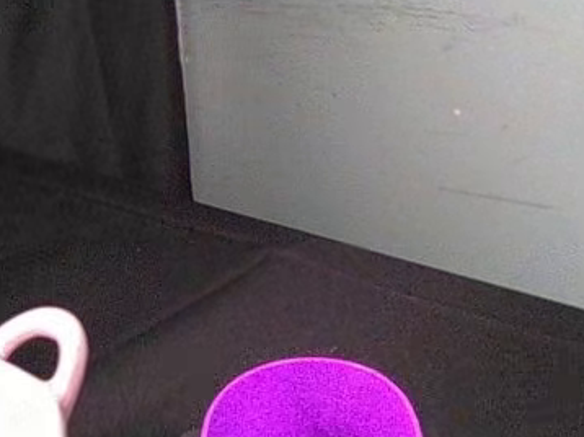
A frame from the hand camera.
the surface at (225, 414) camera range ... 16 cm
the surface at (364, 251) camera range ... 46 cm
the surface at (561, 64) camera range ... 63 cm
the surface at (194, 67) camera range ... 91 cm
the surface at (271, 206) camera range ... 91 cm
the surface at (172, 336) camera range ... 36 cm
